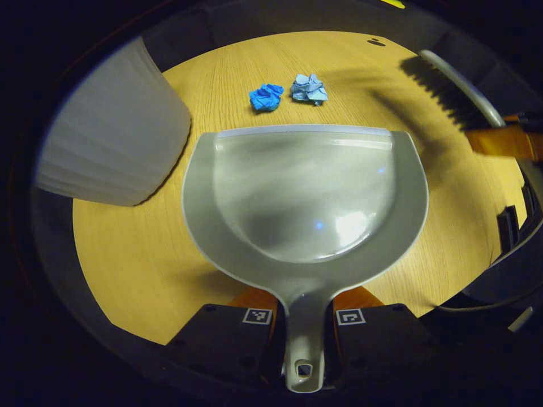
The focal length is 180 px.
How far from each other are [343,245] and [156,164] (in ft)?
0.708

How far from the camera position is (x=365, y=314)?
6.3 centimetres

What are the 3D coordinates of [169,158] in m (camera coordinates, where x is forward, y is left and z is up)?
(0.189, 0.126, 0.061)

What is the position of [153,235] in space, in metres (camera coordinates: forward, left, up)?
(0.204, 0.162, -0.046)

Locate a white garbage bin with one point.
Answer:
(112, 130)

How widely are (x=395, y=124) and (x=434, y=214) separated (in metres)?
0.139

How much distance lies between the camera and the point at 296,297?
0.335ft

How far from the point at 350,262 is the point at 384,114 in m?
0.213

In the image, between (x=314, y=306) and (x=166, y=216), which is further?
(x=166, y=216)

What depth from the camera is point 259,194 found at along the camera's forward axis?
0.520 ft

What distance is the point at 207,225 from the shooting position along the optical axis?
0.144m

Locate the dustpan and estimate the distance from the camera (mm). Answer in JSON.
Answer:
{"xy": [304, 192], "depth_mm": 151}

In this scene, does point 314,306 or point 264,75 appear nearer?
point 314,306

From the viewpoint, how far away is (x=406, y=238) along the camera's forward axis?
100mm

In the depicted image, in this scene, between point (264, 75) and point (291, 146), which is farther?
point (264, 75)

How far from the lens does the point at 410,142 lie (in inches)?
4.57

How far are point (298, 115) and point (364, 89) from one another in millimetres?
119

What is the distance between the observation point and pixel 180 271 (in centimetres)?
18.8

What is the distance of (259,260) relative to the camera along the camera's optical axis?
5.46 inches
